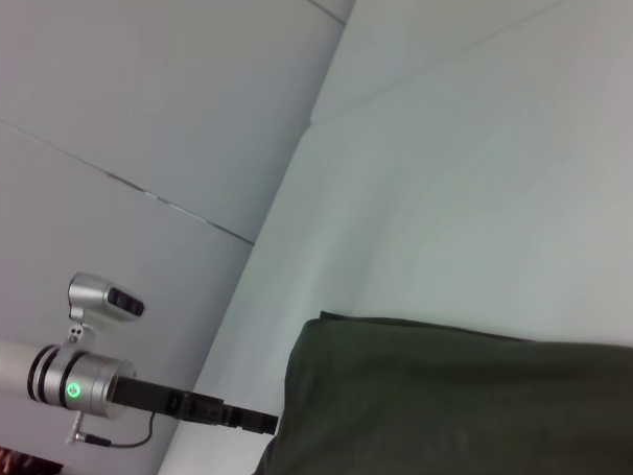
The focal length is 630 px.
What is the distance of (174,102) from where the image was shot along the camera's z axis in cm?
99.7

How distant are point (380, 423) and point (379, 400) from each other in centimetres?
1.8

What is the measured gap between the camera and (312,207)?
0.843 meters

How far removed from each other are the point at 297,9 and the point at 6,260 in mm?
599

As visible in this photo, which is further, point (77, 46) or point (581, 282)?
point (77, 46)

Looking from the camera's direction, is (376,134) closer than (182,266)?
Yes

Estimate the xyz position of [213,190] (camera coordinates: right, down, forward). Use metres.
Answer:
(-0.167, -0.076, 1.030)

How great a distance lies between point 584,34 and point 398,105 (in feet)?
0.892

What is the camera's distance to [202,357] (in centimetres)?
103.3

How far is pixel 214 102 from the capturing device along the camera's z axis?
102.1cm

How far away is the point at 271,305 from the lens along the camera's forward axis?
81.8 cm

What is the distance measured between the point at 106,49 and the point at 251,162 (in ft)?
0.896

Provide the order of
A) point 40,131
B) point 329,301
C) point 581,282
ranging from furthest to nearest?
1. point 40,131
2. point 329,301
3. point 581,282

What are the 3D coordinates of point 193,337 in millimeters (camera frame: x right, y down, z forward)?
(-199, 163, 1028)

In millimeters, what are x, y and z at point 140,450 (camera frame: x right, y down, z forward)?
(-266, 323, 967)

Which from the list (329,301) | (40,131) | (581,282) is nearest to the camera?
(581,282)

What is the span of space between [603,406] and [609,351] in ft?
0.096

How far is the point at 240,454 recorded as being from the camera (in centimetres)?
69.9

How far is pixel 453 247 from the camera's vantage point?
523mm

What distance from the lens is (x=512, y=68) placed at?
56.9 cm

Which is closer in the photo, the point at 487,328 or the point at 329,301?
the point at 487,328

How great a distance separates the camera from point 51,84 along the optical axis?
3.036 ft

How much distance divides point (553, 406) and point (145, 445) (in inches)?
30.44
